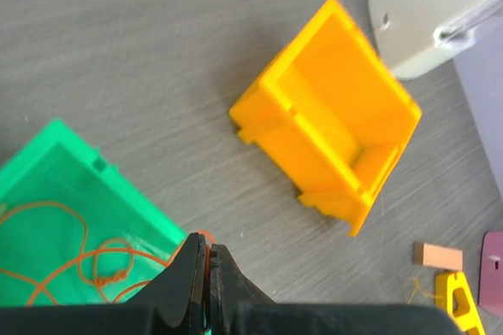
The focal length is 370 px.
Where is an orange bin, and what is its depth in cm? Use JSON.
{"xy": [325, 111], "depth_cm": 39.8}
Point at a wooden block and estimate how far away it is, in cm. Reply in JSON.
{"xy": [435, 256], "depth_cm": 43.9}
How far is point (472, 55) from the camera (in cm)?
54.4
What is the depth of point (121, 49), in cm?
30.9
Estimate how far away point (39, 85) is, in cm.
27.8
